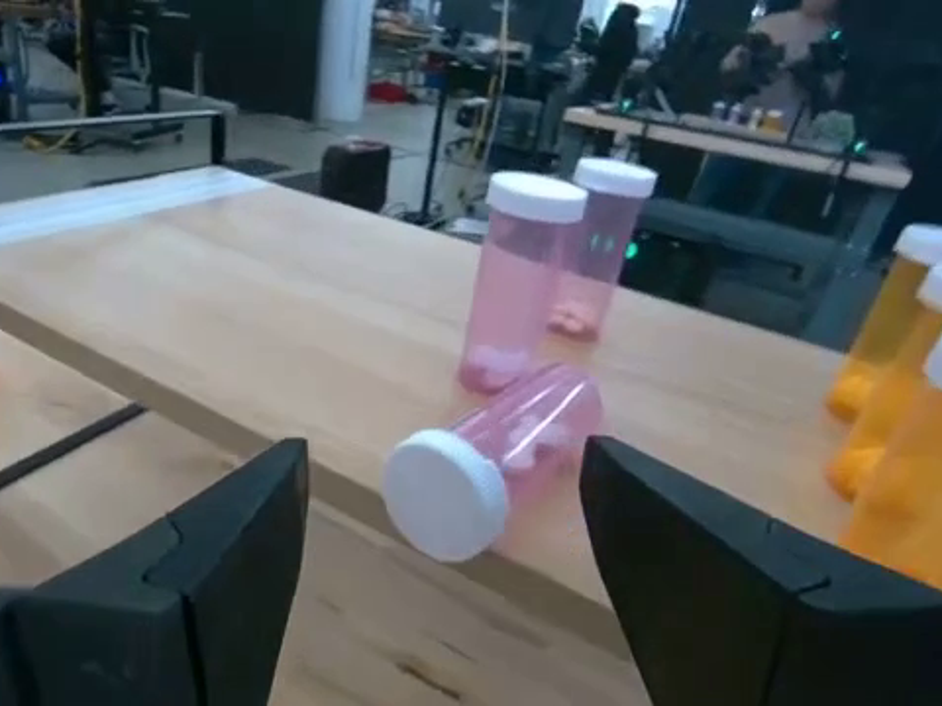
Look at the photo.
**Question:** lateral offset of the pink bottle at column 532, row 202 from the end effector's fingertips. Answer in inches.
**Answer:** Approximately 1.2 in right.

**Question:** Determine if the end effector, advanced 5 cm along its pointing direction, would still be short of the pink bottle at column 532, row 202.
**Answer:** Yes.

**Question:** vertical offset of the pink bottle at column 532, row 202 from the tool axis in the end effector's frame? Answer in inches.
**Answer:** You'd move 1.3 in up.

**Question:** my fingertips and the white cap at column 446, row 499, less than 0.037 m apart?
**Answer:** Yes.

